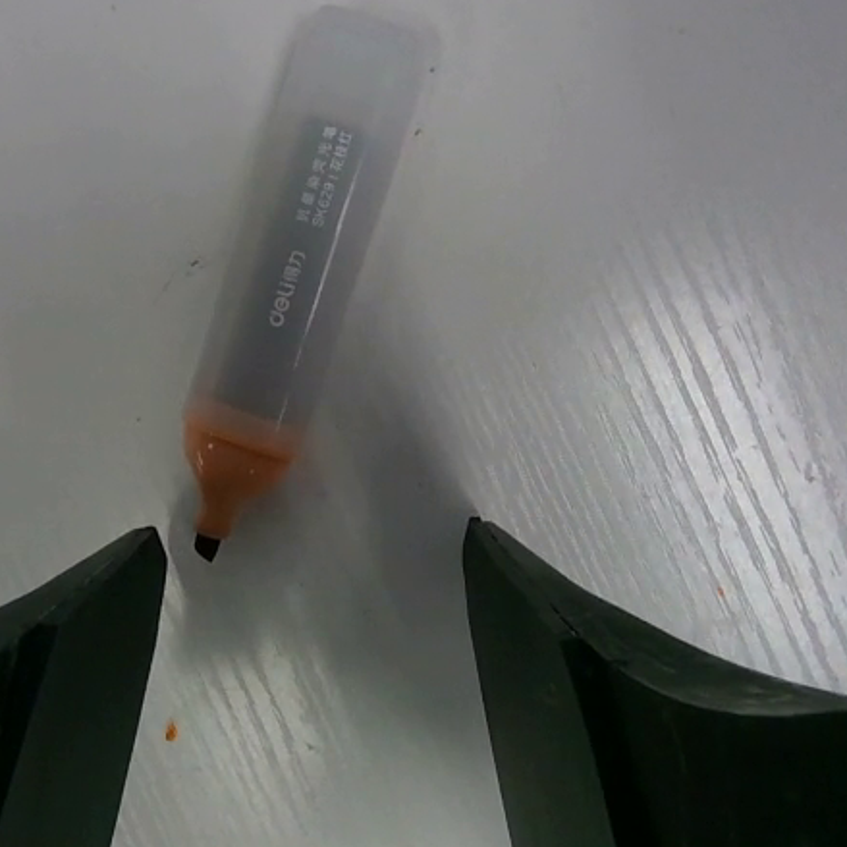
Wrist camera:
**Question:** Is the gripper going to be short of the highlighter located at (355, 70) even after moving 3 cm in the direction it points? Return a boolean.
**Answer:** True

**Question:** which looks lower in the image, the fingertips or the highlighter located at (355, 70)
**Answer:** The fingertips

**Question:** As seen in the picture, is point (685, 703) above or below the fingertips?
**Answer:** Below

